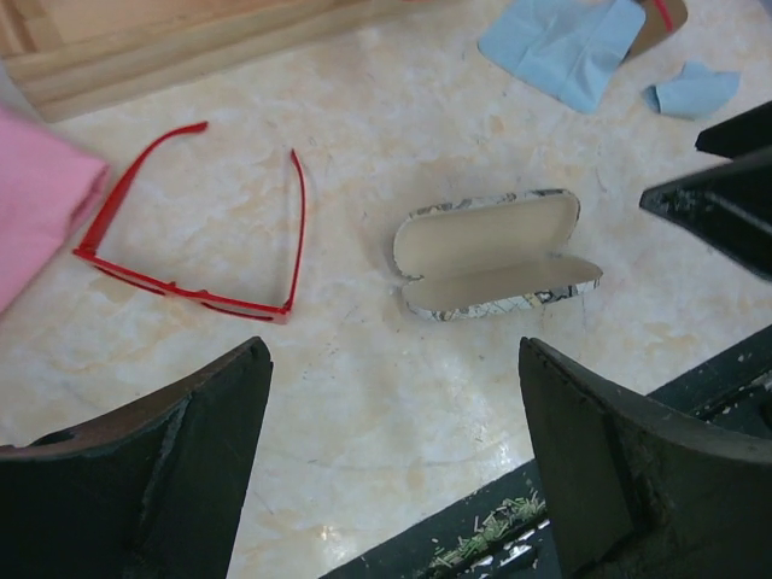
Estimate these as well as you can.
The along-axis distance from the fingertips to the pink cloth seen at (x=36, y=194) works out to 17 centimeters.
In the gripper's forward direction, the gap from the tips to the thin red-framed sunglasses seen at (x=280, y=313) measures 11 centimeters.
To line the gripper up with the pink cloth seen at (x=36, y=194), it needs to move 25 centimeters to the left.
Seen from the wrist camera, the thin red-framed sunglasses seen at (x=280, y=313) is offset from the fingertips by 8 centimeters to the left.
